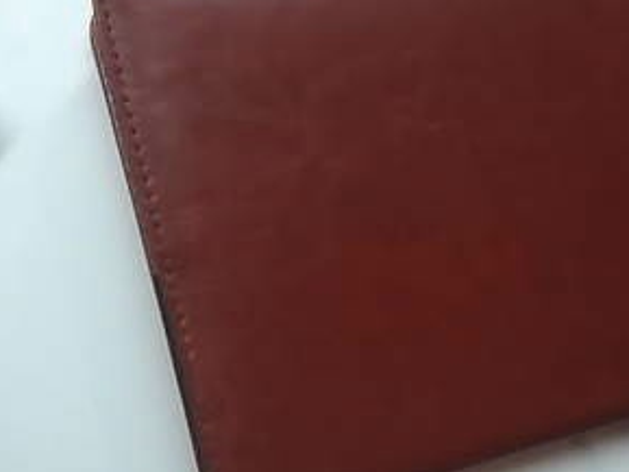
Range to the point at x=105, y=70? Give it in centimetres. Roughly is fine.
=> 25 centimetres
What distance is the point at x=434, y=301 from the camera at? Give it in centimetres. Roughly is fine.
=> 26 centimetres
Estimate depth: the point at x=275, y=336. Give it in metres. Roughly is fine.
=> 0.25 metres
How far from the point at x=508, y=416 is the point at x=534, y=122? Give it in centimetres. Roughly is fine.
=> 8 centimetres
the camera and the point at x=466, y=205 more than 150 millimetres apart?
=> yes
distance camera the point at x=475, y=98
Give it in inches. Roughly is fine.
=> 11 inches
